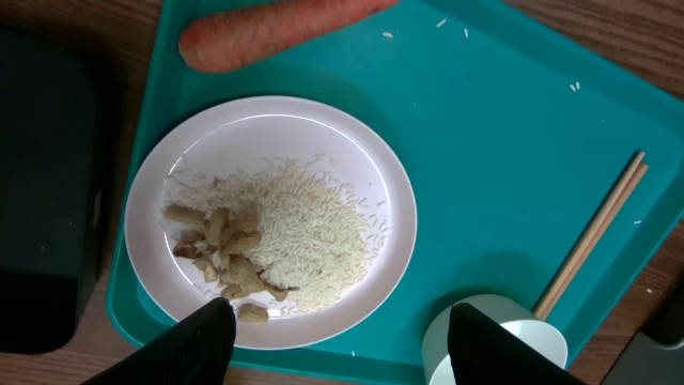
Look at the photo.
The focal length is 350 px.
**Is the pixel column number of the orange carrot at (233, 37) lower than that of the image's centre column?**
yes

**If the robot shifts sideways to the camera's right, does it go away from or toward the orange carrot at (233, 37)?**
away from

